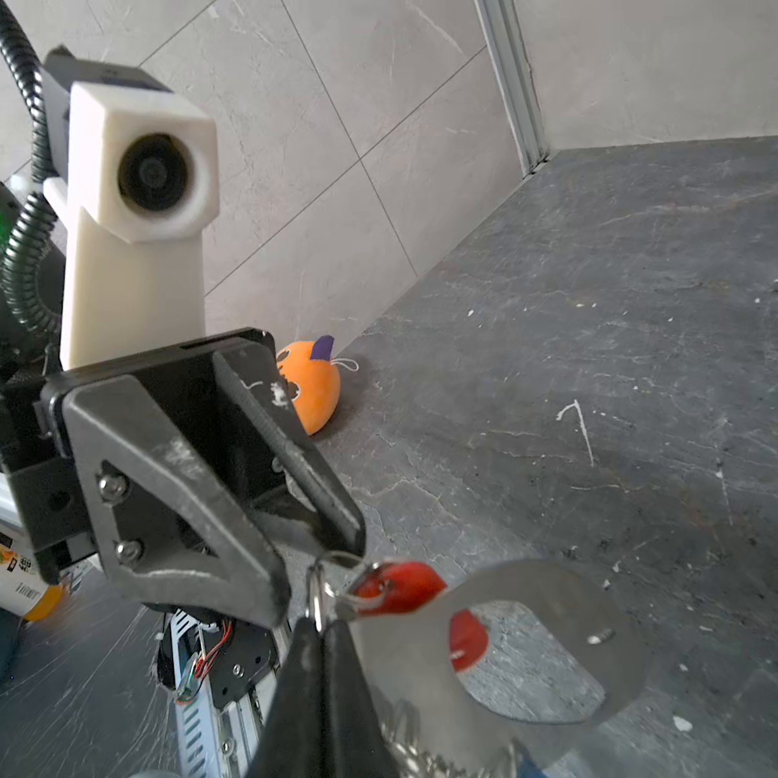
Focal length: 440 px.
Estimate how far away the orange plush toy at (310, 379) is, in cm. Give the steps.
Actual size ~ 10.5 cm
Endpoints: (302, 341), (321, 427)
Apparent size = sqrt((321 - 302)**2 + (427 - 341)**2) = 88 px
Depth = focal length * actual size / apparent size = 440 * 10.5 / 88 = 52.5 cm
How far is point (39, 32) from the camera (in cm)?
50.1
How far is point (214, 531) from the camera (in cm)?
11.0
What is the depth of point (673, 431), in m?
0.34
